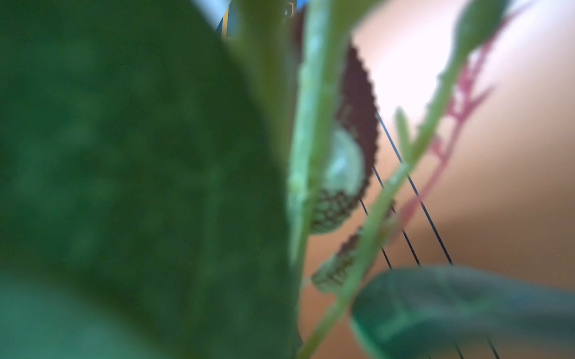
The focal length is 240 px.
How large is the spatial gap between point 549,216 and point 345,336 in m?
0.311

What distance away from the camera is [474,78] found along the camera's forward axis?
26.8 cm

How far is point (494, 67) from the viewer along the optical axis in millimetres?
257

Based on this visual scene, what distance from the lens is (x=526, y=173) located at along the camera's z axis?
25.0cm

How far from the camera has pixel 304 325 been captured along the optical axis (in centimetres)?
46.4

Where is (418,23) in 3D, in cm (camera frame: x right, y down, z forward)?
(15.5, -17.5, 29.6)

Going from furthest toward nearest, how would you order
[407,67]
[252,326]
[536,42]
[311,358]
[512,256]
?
[311,358] > [407,67] > [512,256] > [536,42] > [252,326]

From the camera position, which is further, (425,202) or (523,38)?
(425,202)

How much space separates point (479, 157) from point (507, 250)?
9.5 cm

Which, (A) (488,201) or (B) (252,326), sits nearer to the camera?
(B) (252,326)

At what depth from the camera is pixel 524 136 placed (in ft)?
0.818

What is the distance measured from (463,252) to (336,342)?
259 mm

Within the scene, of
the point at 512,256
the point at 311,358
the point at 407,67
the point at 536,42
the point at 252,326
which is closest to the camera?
the point at 252,326

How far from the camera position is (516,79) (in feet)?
0.815

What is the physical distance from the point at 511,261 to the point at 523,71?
178 mm

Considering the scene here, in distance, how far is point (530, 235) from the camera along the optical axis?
0.829 ft

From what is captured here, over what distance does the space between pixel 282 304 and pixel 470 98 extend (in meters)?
0.310

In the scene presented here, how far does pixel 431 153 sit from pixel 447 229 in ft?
0.287

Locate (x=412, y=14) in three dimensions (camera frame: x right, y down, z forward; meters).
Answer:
(0.150, -0.187, 0.299)

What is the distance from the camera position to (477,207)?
0.909 feet

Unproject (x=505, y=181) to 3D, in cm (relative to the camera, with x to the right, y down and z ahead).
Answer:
(22.4, 0.2, 26.1)

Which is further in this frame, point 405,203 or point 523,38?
point 405,203

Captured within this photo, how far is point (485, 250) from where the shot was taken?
27.6 cm
